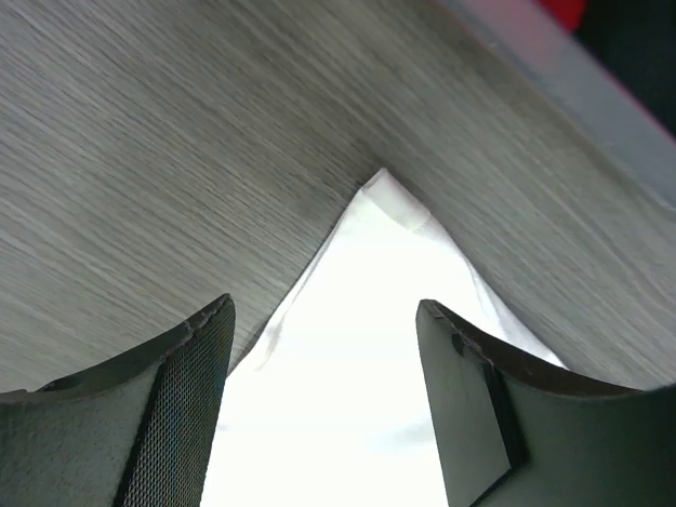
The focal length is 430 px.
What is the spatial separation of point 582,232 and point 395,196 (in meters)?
0.099

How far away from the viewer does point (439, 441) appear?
121 mm

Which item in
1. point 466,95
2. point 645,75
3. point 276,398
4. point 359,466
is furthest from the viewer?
point 359,466

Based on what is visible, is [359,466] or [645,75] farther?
[359,466]

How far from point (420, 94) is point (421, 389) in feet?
0.495

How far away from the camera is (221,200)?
18.0 centimetres

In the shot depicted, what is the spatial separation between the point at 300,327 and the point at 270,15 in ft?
0.439

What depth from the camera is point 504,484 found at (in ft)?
0.255

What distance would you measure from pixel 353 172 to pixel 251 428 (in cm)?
14.5

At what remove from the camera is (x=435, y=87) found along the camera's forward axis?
0.175m

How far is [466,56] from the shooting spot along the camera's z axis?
0.172 metres

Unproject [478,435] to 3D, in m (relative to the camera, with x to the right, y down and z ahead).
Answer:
(0.030, 0.039, 0.090)

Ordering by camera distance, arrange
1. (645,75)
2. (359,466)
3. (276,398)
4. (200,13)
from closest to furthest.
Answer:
(645,75) → (200,13) → (276,398) → (359,466)

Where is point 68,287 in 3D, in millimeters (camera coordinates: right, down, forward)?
(-118, 15, 185)

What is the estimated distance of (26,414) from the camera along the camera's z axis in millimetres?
47

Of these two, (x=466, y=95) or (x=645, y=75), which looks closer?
(x=645, y=75)

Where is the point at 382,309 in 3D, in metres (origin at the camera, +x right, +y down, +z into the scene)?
(0.022, 0.028, 0.209)

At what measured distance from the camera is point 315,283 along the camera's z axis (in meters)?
0.199

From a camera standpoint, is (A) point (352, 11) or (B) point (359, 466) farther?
(B) point (359, 466)

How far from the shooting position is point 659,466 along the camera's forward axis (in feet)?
0.150

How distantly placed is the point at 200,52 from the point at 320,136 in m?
0.055

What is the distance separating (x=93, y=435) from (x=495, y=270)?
0.618ft

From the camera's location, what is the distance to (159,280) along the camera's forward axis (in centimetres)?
18.9
